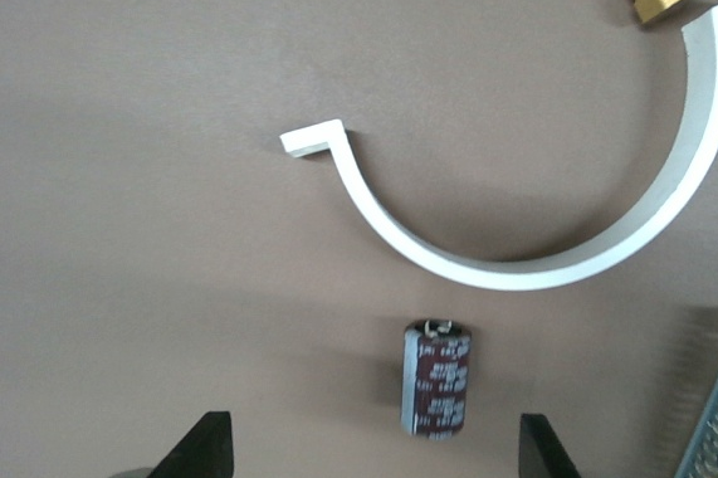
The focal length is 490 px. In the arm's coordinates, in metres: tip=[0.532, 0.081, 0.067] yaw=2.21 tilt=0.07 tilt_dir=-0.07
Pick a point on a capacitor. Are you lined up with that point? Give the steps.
Capacitor: pixel (436, 344)
Where the gripper would land: (392, 361)
Error right in the picture ≈ 0.022 m
Error up in the picture ≈ 0.017 m
Picture right, in the arm's axes = (cos(yaw), sin(yaw)) = (cos(2.21), sin(2.21)) = (-0.597, 0.803)
Picture up, in the arm's axes = (-sin(yaw), cos(yaw)) = (-0.803, -0.597)
Move = error right × picture right + error up × picture up = 0.022 × (-0.597, 0.803) + 0.017 × (-0.803, -0.597) = (-0.027, 0.008) m
Goal = tip + move = (0.532, 0.081) + (-0.027, 0.008) = (0.505, 0.089) m
Distance to move = √((-0.027)² + 0.008²) = 0.028 m
Lined up (within 0.02 m)? 0.028 ≥ 0.02, so no
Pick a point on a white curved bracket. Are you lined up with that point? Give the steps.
White curved bracket: pixel (711, 33)
Where the gripper would land: (392, 361)
Error right in the picture ≈ 0.128 m
Error up in the picture ≈ 0.140 m
Picture right, in the arm's axes = (cos(yaw), sin(yaw)) = (cos(2.21), sin(2.21)) = (-0.597, 0.803)
Picture up, in the arm's axes = (-sin(yaw), cos(yaw)) = (-0.803, -0.597)
Move = error right × picture right + error up × picture up = 0.128 × (-0.597, 0.803) + 0.140 × (-0.803, -0.597) = (-0.189, 0.019) m
Goal = tip + move = (0.532, 0.081) + (-0.189, 0.019) = (0.343, 0.100) m
Distance to move = √((-0.189)² + 0.019²) = 0.190 m
Lined up (within 0.02 m)? 0.190 ≥ 0.02, so no
